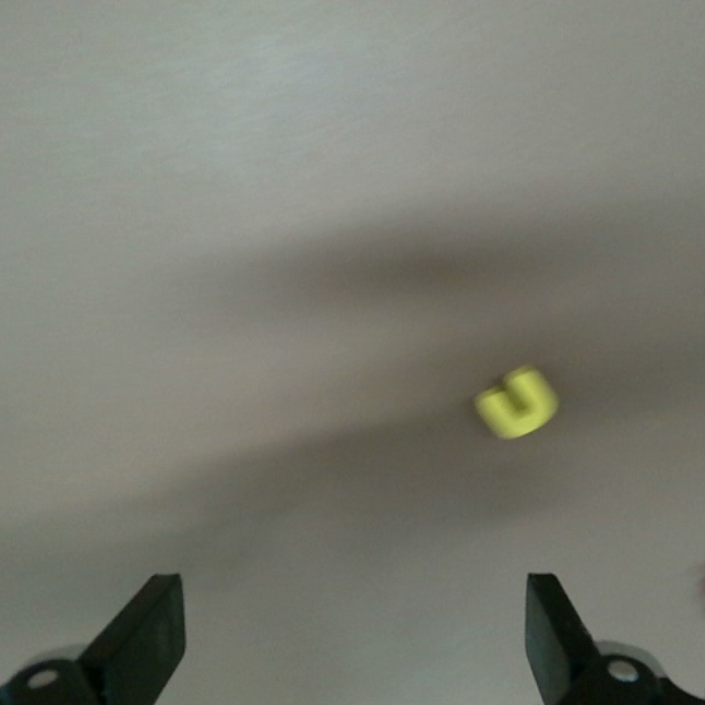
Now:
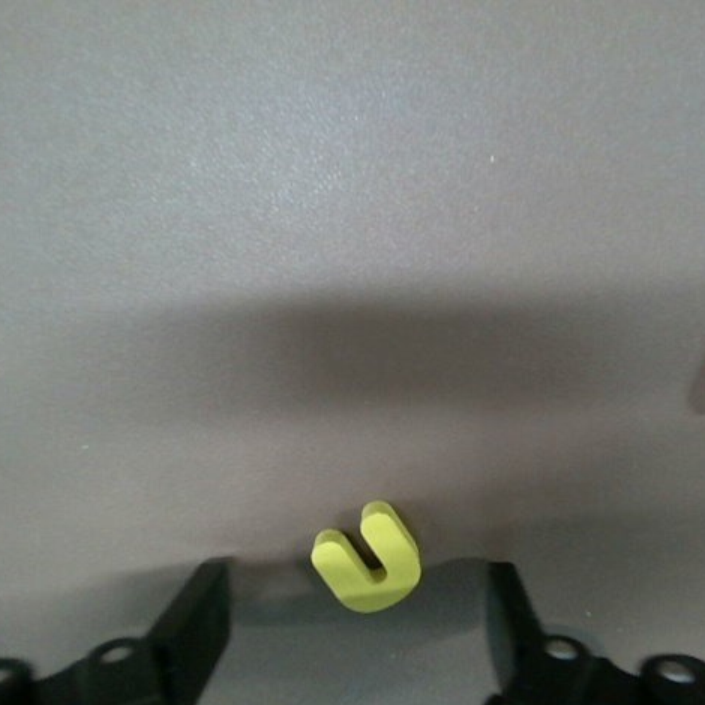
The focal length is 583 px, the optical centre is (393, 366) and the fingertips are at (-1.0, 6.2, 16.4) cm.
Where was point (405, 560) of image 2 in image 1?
[546, 401]
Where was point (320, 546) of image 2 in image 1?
[481, 401]
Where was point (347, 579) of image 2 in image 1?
[500, 419]
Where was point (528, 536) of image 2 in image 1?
[616, 381]
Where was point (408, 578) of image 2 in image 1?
[547, 413]
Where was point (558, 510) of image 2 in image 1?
[633, 364]
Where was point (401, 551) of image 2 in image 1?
[543, 396]
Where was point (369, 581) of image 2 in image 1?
[516, 417]
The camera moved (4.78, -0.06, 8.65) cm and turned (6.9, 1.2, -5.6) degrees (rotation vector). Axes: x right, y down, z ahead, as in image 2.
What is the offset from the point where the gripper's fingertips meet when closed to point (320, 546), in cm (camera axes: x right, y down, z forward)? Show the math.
Same point in image 1: (481, 401)
Lens distortion: small
With the camera's turn undone = (481, 401) rotated by (-6.9, -1.2, 5.6) degrees = (462, 480)
Disparity in x = 462 - 320 = 142 px
Pixels from centre = 462 - 393 = 69 px
Depth = (focal length · move right - pixels from centre · move ahead) / disparity = (583 · 4.78 - 69 · 8.65) / 142 = (2786.74 - 596.85) / 142 = 2189.89 / 142 = 15.4 cm
Right of the camera = (x - centre x) · depth / focal length = (320 - 393) · 15.4 / 583 = -1.9 cm
Down from the camera = (y - centre y) · depth / focal length = (546 - 366) · 15.4 / 583 = 4.8 cm
From the fingertips = (right, down, depth) - fingertips = (-1.9, 4.8, 15.4) - (-1.0, 6.2, 16.4) = (-0.9, -1.4, -1.0) cm
Between the fingers? maybe
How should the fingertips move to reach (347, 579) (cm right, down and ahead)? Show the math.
Same point in image 1: (500, 419)
Lens distortion: small
With the camera's turn undone = (500, 419) rotated by (-6.9, -1.2, 5.6) degrees = (480, 500)
Disparity in x = 480 - 347 = 133 px
Pixels from centre = 480 - 393 = 87 px
Depth = (focal length · move right - pixels from centre · move ahead) / disparity = (583 · 4.78 - 87 · 8.65) / 133 = (2786.74 - 752.55) / 133 = 2034.19 / 133 = 15.3 cm
Right of the camera = (x - centre x) · depth / focal length = (347 - 393) · 15.3 / 583 = -1.2 cm
Down from the camera = (y - centre y) · depth / focal length = (579 - 366) · 15.3 / 583 = 5.6 cm
From the fingertips = (right, down, depth) - fingertips = (-1.2, 5.6, 15.3) - (-1.0, 6.2, 16.4) = (-0.2, -0.6, -1.1) cm
Between the fingers? yes
